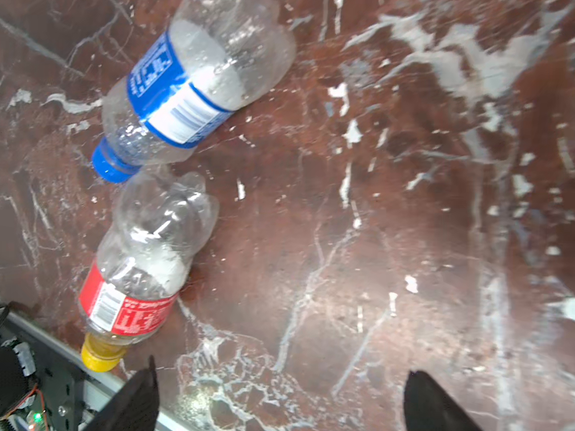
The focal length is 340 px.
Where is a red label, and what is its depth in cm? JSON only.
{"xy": [118, 313], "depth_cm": 21.5}
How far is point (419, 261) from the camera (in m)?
0.177
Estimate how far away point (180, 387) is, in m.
0.272
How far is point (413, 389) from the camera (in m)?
0.087
